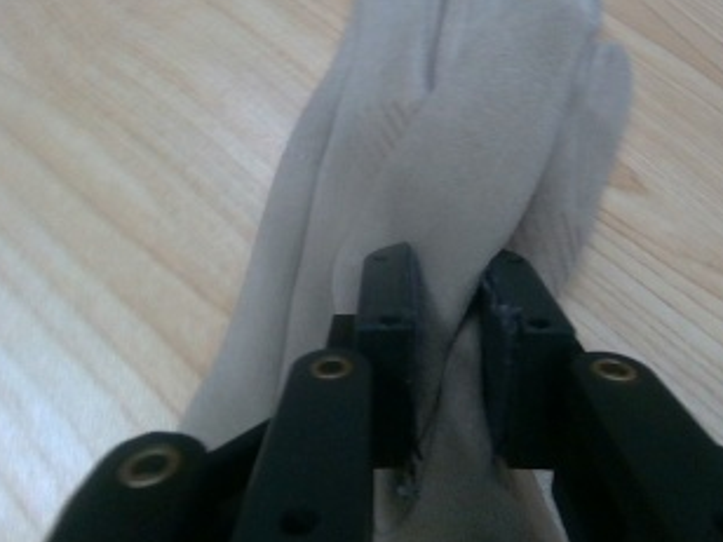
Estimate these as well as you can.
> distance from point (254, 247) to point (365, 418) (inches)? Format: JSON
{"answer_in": 2.5}
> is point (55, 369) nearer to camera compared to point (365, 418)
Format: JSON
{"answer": false}
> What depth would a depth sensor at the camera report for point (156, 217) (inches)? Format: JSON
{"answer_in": 4.8}
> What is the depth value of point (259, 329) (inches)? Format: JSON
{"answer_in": 3.7}
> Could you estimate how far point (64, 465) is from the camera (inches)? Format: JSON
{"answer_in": 4.0}
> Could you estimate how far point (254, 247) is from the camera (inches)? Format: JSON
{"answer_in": 4.5}
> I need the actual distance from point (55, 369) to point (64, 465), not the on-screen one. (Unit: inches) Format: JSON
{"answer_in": 0.8}
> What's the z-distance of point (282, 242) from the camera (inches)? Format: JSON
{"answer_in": 4.0}
